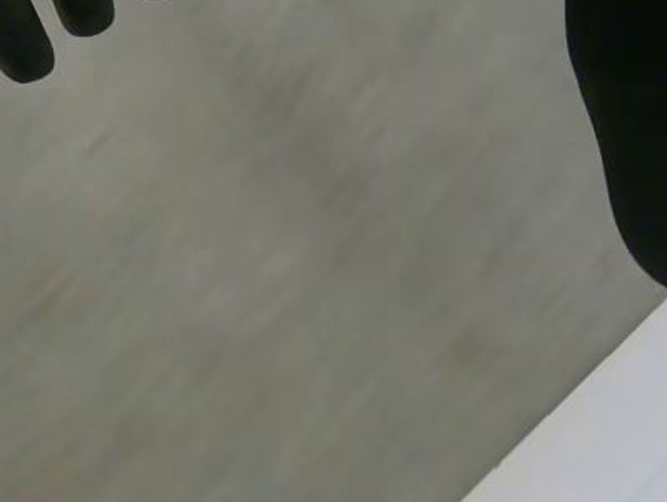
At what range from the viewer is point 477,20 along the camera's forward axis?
0.699 metres

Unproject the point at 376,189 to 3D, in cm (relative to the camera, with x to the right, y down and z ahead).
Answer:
(4.2, -6.1, 66.0)

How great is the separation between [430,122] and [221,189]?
0.741 ft

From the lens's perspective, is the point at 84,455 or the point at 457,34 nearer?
the point at 84,455

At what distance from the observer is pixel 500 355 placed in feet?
2.232

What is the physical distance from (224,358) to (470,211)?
11.35 inches

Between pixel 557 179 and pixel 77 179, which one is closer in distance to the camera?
pixel 77 179

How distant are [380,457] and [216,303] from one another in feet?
0.711

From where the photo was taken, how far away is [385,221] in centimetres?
66.1

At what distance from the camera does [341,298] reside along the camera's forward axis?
2.116ft

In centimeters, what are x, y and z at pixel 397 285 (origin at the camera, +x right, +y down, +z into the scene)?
(6.2, 3.4, 65.9)

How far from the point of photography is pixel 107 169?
1.965 feet

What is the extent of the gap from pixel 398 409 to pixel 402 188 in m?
0.218

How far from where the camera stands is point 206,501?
602 millimetres

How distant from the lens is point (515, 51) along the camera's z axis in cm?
70.7

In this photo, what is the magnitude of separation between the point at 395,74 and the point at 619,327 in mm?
353

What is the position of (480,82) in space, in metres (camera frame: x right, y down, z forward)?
(0.153, -0.177, 0.695)

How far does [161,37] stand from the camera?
618 millimetres

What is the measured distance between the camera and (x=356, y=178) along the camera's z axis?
0.656m

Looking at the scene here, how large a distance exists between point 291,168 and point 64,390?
0.971 feet
